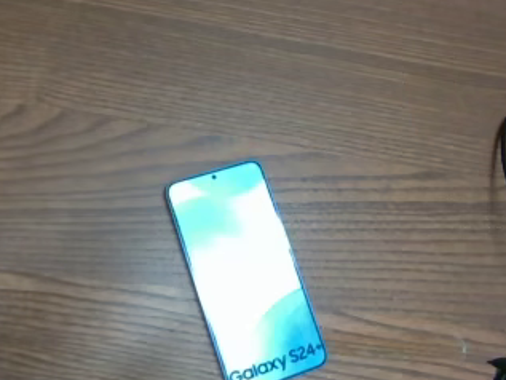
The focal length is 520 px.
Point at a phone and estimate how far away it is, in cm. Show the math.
Location: (235, 243)
Edges: (196, 293), (295, 261)
Span in the image = √((295 − 196)² + (293 − 261)²) = 104 px
True span ≈ 7.6 cm
Depth = focal length × true span ÷ span in the image = 520 × 7.6 ÷ 104 = 38.0 cm
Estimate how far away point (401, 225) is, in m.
0.41
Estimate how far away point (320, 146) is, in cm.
40.9
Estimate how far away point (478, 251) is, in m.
0.41
